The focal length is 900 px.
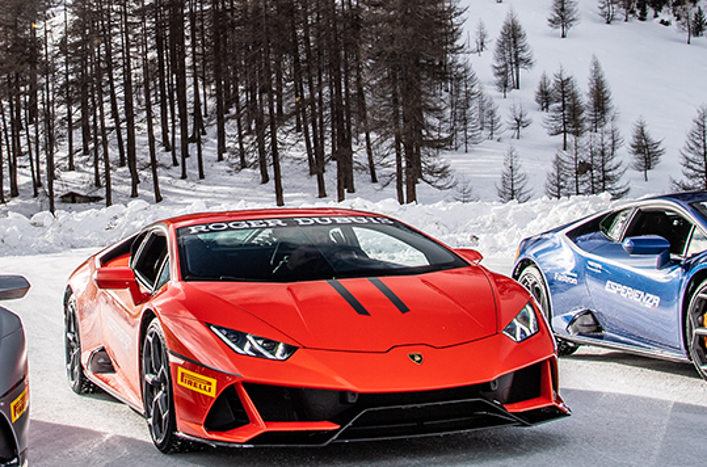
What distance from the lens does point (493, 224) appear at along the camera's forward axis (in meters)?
18.4

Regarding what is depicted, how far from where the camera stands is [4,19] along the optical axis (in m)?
49.4

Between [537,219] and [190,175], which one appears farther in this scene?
[190,175]

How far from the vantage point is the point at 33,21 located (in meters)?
50.6

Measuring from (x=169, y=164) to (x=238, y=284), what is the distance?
48.6 meters

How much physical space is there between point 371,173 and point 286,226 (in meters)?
35.9

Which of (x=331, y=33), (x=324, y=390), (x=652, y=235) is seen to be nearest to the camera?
(x=324, y=390)

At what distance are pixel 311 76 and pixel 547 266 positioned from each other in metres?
33.5

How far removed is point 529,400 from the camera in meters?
5.00

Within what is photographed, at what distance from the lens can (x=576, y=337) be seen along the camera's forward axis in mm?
7891

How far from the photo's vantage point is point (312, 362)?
4.59m

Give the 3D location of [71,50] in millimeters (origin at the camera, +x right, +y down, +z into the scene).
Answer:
(-16103, -10433, 49835)

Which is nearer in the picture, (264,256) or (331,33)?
(264,256)

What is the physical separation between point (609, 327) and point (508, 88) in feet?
198

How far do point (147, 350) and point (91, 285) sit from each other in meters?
1.60

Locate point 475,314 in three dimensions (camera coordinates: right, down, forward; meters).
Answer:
(0.66, 0.43, 5.09)

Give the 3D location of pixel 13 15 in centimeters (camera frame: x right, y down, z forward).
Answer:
(-1924, -1234, 4909)

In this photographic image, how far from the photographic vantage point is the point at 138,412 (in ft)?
18.4

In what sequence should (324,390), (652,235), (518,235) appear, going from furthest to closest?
(518,235) → (652,235) → (324,390)

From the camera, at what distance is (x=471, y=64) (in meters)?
67.9

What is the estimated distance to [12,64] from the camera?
4836 cm

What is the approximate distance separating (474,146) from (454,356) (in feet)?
180

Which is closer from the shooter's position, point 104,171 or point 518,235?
point 518,235
